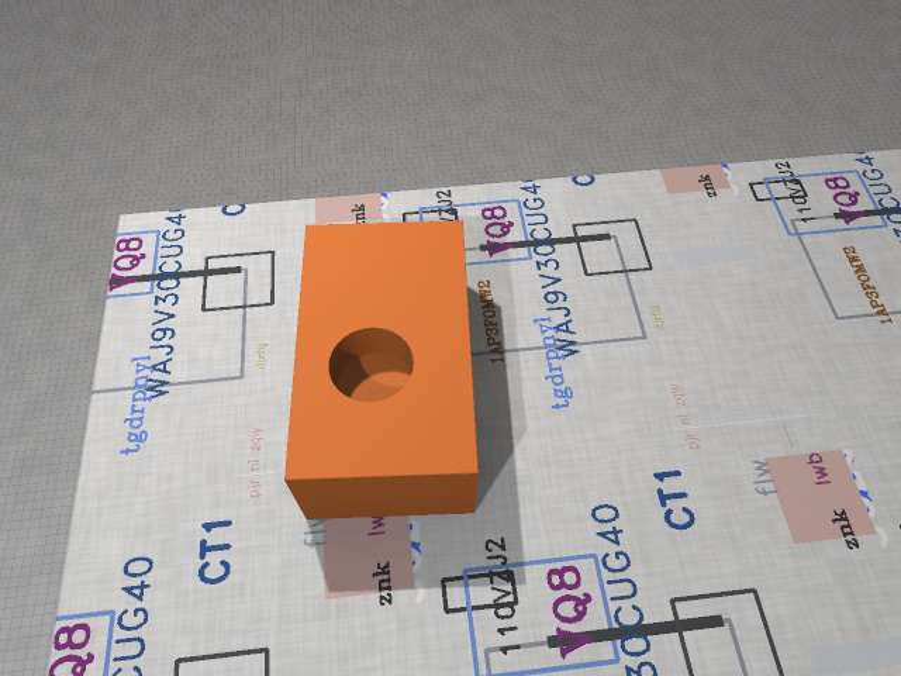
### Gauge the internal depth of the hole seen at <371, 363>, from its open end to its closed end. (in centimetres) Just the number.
3

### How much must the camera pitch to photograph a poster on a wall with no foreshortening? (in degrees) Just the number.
59

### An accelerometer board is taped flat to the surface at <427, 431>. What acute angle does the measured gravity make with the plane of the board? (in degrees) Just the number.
90

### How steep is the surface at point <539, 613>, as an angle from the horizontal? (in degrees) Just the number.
0

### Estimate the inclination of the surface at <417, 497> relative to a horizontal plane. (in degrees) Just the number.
90

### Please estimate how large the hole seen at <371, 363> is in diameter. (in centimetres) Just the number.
5

